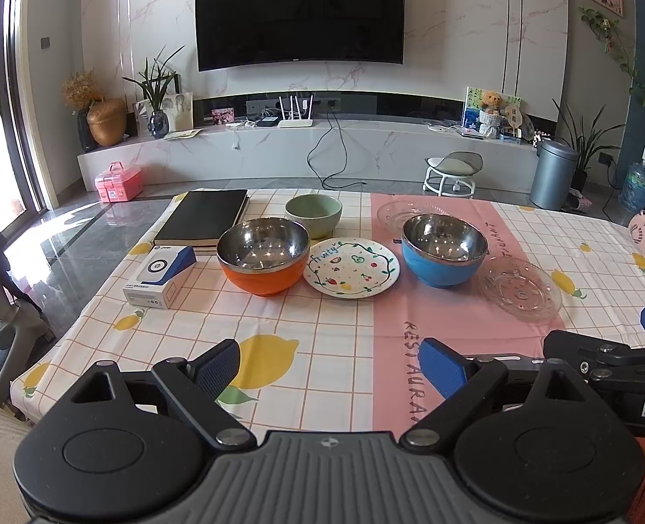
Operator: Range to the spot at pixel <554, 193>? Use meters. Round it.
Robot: 1.45 m
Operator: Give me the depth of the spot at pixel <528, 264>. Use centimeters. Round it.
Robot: 47 cm
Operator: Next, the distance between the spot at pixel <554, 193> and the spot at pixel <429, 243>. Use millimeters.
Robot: 1568 mm
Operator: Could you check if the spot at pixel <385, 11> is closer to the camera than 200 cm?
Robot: yes
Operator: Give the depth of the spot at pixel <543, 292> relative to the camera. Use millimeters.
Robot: 417 mm
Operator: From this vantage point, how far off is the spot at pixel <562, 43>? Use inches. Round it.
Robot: 50 in
